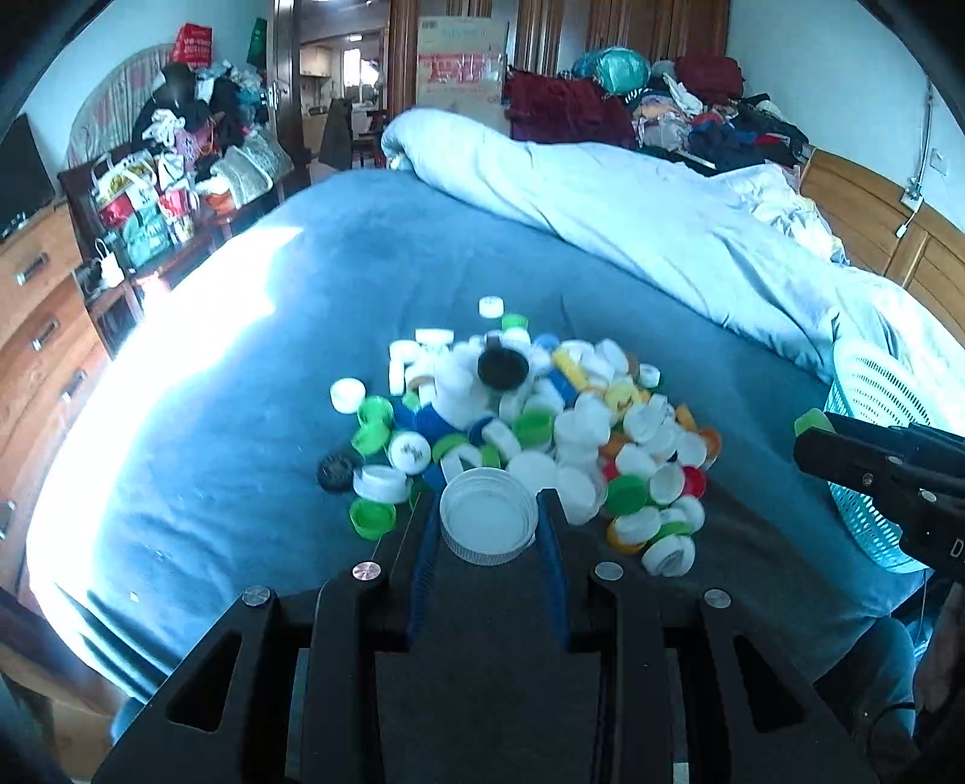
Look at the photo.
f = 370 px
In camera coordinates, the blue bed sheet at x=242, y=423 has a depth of 28.2 cm.
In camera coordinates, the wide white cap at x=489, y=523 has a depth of 10.9 cm.
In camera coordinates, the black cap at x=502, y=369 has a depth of 28.7 cm.
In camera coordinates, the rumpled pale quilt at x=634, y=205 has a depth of 71.5 cm.
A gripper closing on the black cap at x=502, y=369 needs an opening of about 4.0 cm.
